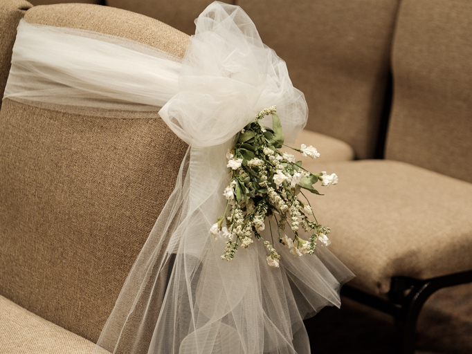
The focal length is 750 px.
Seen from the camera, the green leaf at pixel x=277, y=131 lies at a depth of 4.4 ft.
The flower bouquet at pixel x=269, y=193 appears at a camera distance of 4.2 ft.
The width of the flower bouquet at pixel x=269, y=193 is 0.6 ft.
